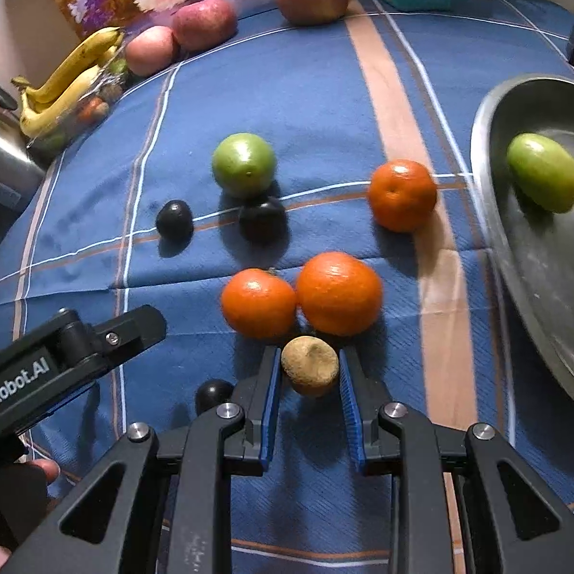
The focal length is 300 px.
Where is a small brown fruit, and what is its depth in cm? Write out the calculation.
Pixel: (309, 365)
Edge pixels: (295, 338), (327, 392)
Apparent size = √((327 - 295)² + (392 - 338)²) = 63 px
Actual size ≈ 2.6 cm
Depth = focal length × actual size / apparent size = 300 × 2.6 / 63 = 12.4 cm
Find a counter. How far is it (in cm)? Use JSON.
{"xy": [308, 93], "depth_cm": 18.8}
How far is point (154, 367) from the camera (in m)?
0.165
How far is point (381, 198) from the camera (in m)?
0.133
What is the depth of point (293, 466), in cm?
13.1
